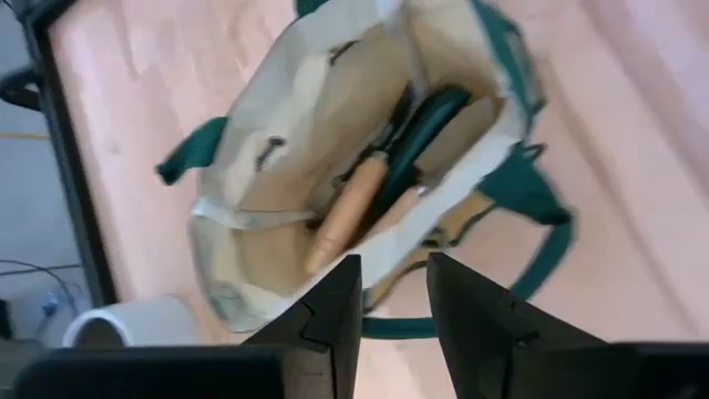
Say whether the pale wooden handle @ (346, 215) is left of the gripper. Yes.
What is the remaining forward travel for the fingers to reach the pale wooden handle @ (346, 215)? 12.8 cm.
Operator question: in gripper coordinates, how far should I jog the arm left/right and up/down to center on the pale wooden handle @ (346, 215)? 1.8 cm to the left; 3.5 cm down.
